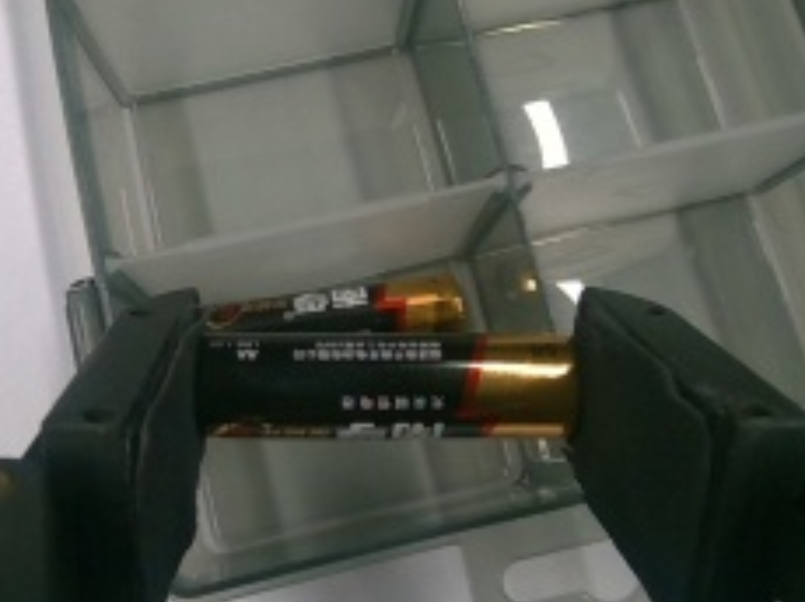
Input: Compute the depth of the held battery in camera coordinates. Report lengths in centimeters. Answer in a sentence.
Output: It's about 8.4 centimetres away.
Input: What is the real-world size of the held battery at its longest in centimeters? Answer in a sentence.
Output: It's about 4.3 centimetres long.
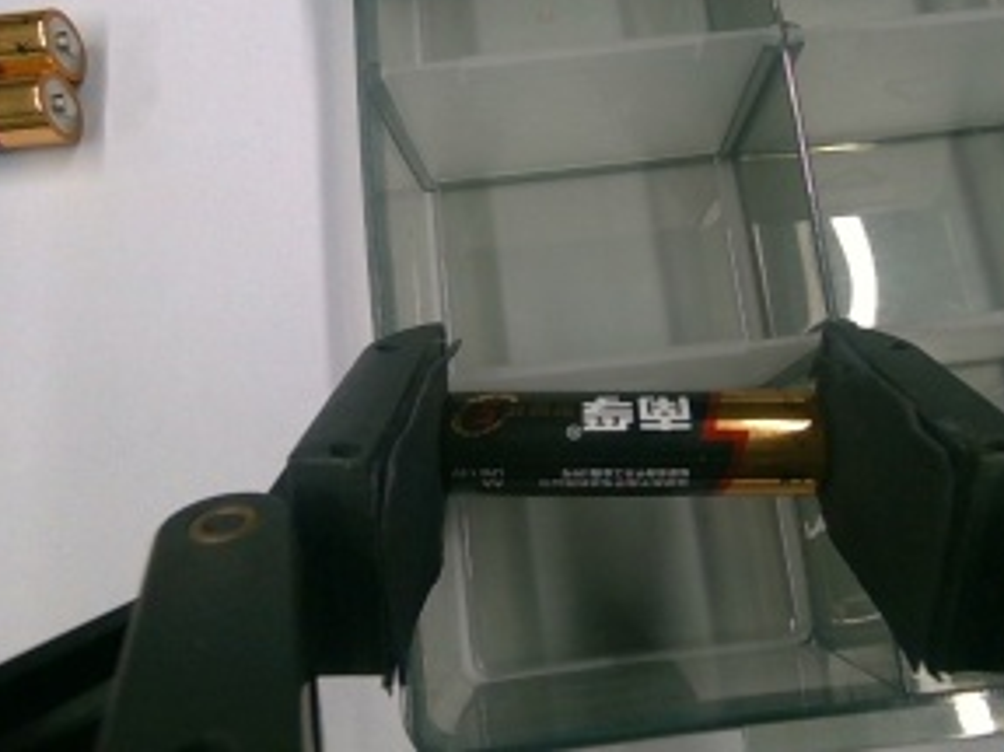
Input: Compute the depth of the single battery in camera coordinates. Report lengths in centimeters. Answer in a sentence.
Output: It's about 8.4 centimetres away.
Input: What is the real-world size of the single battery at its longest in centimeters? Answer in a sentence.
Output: It's about 4.2 centimetres long.
